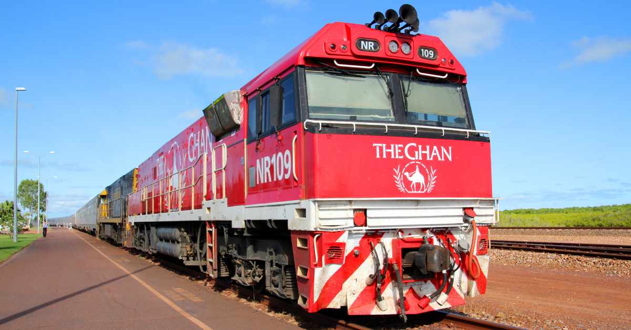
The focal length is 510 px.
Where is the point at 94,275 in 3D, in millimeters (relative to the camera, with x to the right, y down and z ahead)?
(-5826, 2910, 13398)

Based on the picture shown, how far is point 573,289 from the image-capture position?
407 inches

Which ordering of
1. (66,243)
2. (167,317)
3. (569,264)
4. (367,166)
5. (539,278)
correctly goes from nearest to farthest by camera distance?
(367,166)
(167,317)
(539,278)
(569,264)
(66,243)

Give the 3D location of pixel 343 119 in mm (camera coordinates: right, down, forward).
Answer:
(334, -547, 6027)

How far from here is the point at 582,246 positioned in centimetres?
1669

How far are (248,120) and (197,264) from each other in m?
4.64

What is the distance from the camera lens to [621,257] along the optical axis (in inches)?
548

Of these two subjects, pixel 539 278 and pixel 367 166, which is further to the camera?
pixel 539 278

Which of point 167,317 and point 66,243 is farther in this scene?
point 66,243

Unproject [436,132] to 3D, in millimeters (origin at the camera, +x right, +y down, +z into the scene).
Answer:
(1520, -406, 6363)

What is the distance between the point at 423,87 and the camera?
21.9 feet

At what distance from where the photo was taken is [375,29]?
6473 mm

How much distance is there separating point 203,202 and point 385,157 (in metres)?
4.67

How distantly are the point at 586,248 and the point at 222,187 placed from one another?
12.9 m

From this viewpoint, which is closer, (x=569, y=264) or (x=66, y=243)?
(x=569, y=264)

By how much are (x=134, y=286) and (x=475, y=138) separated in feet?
26.7

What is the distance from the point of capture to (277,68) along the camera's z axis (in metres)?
6.75

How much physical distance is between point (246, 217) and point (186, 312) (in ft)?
6.78

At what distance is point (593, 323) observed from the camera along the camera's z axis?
7078 millimetres

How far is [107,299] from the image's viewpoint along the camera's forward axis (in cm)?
955

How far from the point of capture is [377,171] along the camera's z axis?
19.4ft

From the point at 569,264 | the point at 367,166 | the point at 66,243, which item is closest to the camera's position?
the point at 367,166

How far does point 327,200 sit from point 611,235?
24.6m
